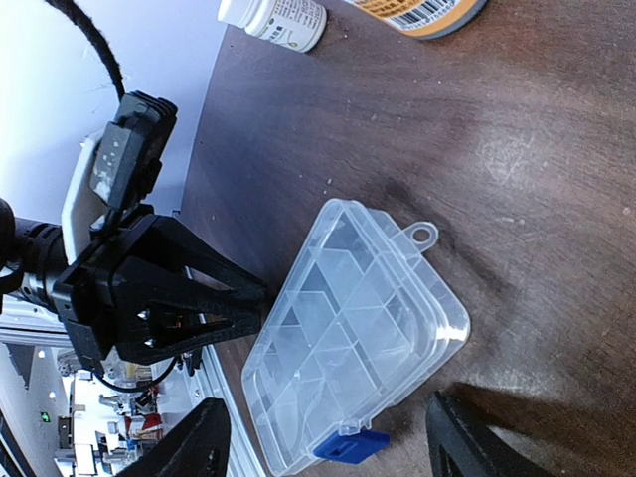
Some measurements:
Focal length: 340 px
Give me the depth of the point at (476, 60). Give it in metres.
Maybe 0.092 metres.
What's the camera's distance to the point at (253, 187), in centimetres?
I'd estimate 23.9 centimetres.
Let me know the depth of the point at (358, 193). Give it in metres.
Estimated at 0.140 metres.
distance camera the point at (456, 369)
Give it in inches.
It's roughly 3.6 inches from the lens.
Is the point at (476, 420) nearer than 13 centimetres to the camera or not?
yes
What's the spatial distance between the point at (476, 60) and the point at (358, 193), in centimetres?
Just about 7.1 centimetres.
